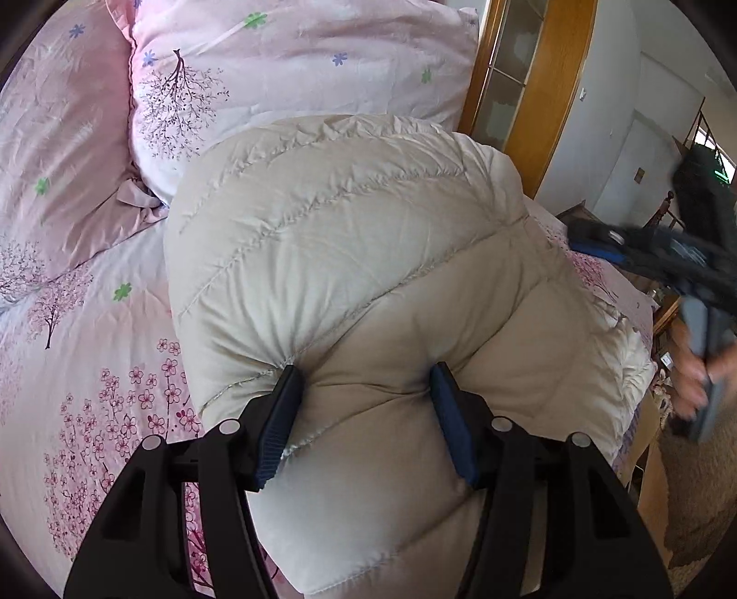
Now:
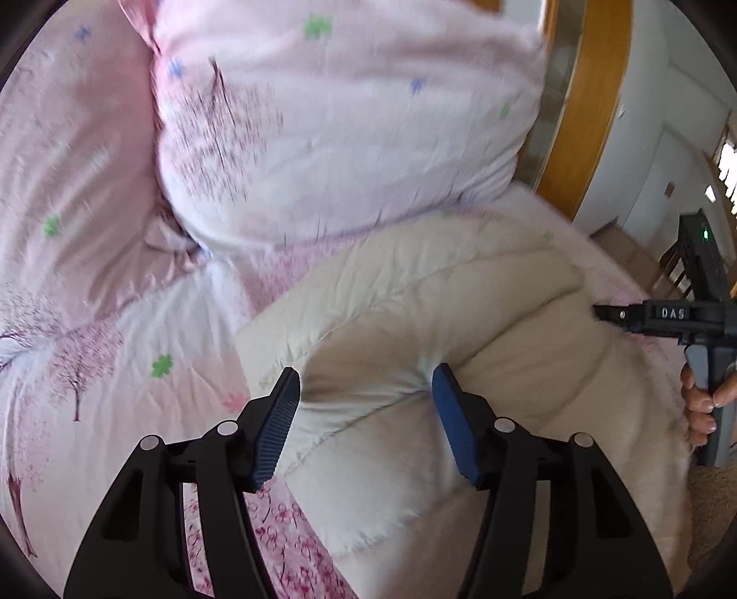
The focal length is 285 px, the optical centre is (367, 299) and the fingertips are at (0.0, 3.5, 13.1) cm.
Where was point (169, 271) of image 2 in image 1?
[135, 223]
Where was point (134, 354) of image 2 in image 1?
[101, 287]
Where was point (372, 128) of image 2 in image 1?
[300, 96]
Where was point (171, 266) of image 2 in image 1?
[137, 219]
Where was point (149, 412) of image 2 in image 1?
[108, 326]
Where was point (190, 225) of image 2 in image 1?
[153, 184]
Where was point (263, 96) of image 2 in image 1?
[214, 76]
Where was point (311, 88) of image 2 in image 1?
[251, 68]
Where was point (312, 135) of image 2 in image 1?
[251, 105]
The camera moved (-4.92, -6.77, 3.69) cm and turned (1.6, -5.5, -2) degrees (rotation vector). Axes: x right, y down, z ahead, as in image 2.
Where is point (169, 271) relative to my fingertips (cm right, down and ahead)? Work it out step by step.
In image 1: (135, 223)
Lens distortion: too large to triangulate
Depth: about 22.6 cm
Right of the camera: about -19.1 cm
Down from the camera: about -2.7 cm
Offset = (right, down, depth) - fingertips = (-19.1, -2.7, 22.6) - (0.0, 3.5, 13.1) = (-19.1, -6.2, 9.5) cm
Between the fingers? no
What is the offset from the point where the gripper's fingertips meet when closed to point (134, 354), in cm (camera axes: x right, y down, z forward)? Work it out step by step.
In image 1: (101, 287)
Lens distortion: too large to triangulate
Depth: about 18.0 cm
Right of the camera: about -20.0 cm
Down from the camera: about 4.6 cm
Offset = (right, down, depth) - fingertips = (-20.0, 4.6, 18.0) - (0.0, 3.5, 13.1) = (-20.0, 1.1, 4.9) cm
Between the fingers? no
